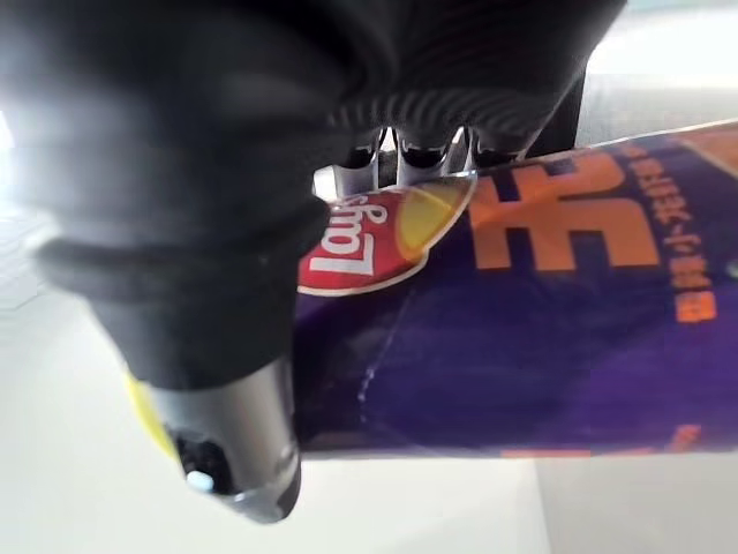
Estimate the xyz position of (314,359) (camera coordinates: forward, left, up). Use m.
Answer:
(0.082, 0.011, -0.016)

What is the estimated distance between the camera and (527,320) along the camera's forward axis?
74 mm

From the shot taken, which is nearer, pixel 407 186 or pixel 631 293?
pixel 631 293

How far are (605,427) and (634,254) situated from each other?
1.46 inches

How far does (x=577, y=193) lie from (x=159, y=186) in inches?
3.43

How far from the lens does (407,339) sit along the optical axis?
0.079m

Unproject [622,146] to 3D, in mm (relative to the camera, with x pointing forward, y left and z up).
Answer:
(91, -69, 38)

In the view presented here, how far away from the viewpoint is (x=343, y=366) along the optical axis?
80 millimetres

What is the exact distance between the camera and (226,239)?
50 mm

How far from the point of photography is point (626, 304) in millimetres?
71

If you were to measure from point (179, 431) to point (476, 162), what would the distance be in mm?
115

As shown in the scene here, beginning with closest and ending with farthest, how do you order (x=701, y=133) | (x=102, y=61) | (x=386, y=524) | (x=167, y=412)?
(x=102, y=61) → (x=167, y=412) → (x=701, y=133) → (x=386, y=524)

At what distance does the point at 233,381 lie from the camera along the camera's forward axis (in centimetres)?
6.3

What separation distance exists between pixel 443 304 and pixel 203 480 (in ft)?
0.201

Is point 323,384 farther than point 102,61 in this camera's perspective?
Yes

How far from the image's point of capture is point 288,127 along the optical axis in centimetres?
4.8

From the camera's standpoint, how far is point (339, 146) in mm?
60

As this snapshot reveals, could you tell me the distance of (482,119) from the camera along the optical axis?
0.067m

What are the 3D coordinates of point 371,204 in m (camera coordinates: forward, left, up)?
(0.096, -0.003, 0.024)

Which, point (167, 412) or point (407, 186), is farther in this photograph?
point (407, 186)

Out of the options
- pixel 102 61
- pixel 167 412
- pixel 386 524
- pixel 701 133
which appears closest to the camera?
pixel 102 61

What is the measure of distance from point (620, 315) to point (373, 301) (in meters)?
0.051

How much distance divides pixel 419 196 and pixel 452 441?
0.201ft
